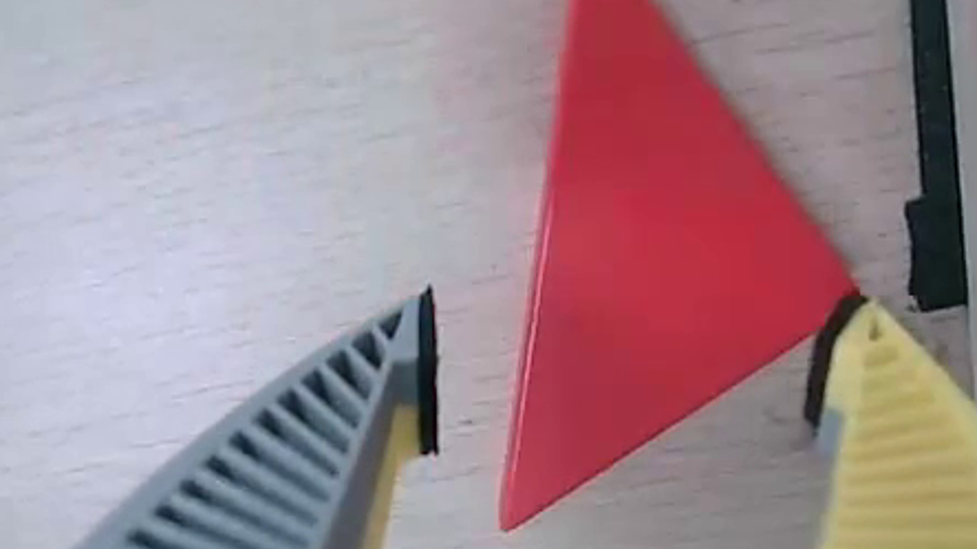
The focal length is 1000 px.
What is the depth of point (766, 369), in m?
0.15
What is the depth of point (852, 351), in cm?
11.5
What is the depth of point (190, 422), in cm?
16.2
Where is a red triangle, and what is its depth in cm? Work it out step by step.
Pixel: (651, 234)
Opposite edges: (538, 226), (848, 268)
Size in pixels = sqrt((848 - 538)**2 + (268 - 226)**2) = 313 px
Real size ~ 4.6 cm
Depth = focal length * real size / size in pixels = 1000 * 4.6 / 313 = 14.7 cm
